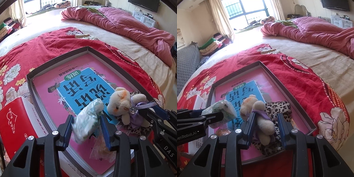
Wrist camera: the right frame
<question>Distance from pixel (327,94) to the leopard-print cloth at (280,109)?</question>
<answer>Just about 12.4 cm.</answer>
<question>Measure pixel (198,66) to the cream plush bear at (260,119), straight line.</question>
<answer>Looks like 160.4 cm.</answer>
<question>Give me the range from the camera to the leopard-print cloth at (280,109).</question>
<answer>Around 14.8 cm.</answer>
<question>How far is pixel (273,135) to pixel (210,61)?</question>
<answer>Roughly 118.4 cm in a straight line.</answer>
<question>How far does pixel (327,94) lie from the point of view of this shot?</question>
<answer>It's 15.9 cm away.</answer>
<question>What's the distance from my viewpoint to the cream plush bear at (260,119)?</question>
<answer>Its depth is about 10.8 cm.</answer>
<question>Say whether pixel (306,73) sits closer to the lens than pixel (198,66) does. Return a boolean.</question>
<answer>True</answer>
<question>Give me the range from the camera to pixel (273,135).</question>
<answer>It's 10.7 cm away.</answer>
